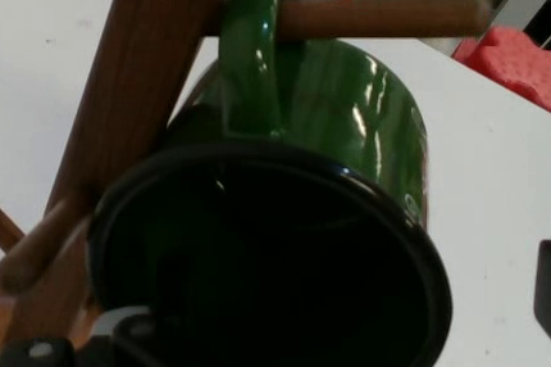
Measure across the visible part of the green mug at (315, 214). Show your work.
Actual size ≈ 8.6 cm
Opposite edges: (171, 125), (450, 299)
Size in pixels = √((450 − 171)² + (299 − 125)²) = 329 px
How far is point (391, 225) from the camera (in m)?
0.175
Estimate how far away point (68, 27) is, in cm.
60.1
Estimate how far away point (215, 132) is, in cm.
19.2
